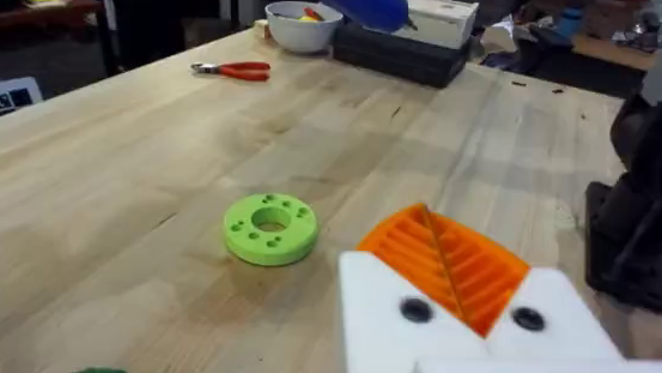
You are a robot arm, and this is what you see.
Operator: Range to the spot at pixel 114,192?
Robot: 45.2 cm.
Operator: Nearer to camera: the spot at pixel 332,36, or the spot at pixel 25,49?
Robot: The spot at pixel 332,36.
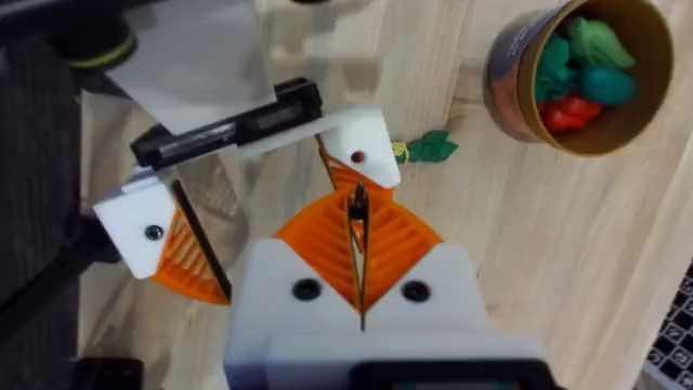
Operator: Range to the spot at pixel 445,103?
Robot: 42.5 cm.
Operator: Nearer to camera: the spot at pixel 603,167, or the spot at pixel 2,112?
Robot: The spot at pixel 603,167.
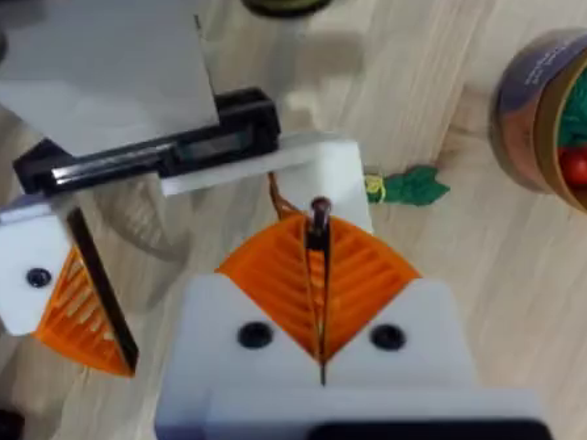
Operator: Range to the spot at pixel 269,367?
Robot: 12.9 cm.
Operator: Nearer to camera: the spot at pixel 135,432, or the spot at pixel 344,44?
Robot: The spot at pixel 344,44.
